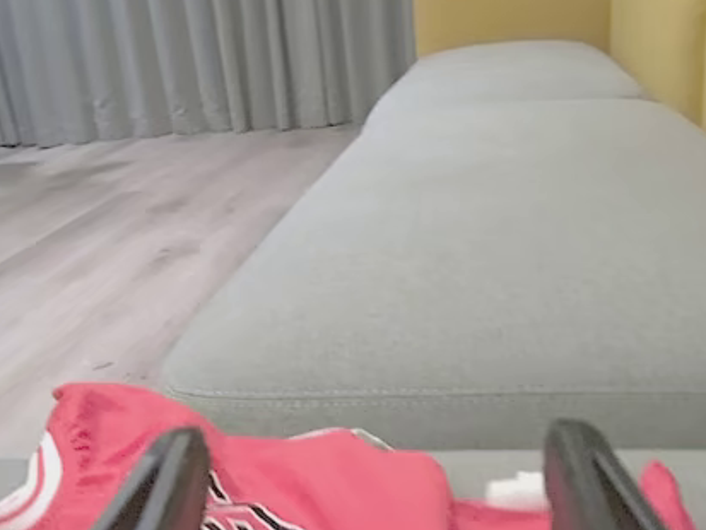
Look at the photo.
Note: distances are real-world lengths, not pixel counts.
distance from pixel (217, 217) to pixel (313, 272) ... 1.73 meters
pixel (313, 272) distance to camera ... 0.72 meters
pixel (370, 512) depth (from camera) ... 0.31 meters
